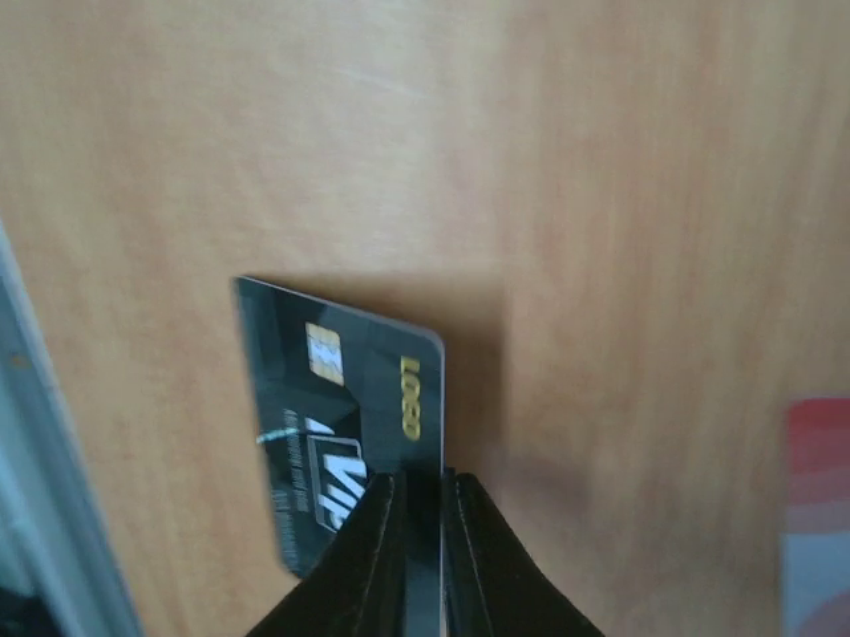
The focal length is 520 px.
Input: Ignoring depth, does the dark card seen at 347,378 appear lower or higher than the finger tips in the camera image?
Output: higher
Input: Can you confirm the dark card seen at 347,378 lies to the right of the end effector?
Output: no
